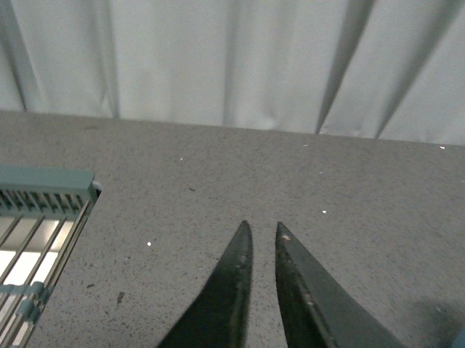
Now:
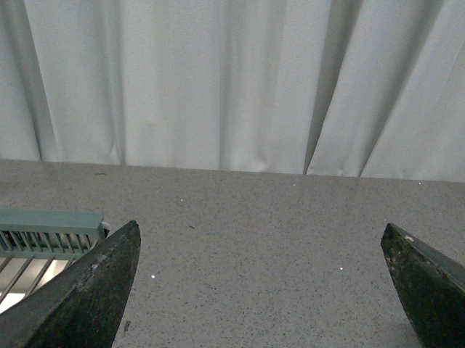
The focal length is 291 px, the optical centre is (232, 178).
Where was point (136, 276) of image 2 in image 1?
[131, 243]
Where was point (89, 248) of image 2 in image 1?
[80, 209]
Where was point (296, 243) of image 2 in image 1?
[307, 210]
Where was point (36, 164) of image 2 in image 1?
[19, 115]
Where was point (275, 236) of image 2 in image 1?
[283, 202]
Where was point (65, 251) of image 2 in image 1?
[55, 211]
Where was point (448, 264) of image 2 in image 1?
on the gripper
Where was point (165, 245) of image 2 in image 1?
[162, 209]
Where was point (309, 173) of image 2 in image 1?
[322, 133]
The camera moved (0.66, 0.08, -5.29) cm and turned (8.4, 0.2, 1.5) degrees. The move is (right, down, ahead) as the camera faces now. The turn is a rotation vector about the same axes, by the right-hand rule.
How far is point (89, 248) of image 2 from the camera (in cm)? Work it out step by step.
In image 1: (80, 209)
Lens distortion: small
With the camera's turn undone = (80, 209) rotated by (-8.4, -0.2, -1.5) degrees = (76, 257)
Shift in x = 76 - 89 = -13 px
Pixels from centre = 76 - 232 = -156 px
Depth = (focal length × move right - pixels from centre × move ahead) / shift = (291 × 0.66 - (-156) × (-5.29)) / (-13) = (192.06 - 825.24) / (-13) = -633.18 / (-13) = 48.7 cm
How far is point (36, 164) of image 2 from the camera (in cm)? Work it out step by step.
In image 1: (19, 115)
Lens distortion: small
With the camera's turn undone = (19, 115) rotated by (-8.4, -0.2, -1.5) degrees = (21, 164)
Shift in x = 21 - 36 = -15 px
Pixels from centre = 21 - 232 = -211 px
Depth = (focal length × move right - pixels from centre × move ahead) / shift = (291 × 0.66 - (-211) × (-5.29)) / (-15) = (192.06 - 1116.19) / (-15) = -924.13 / (-15) = 61.6 cm
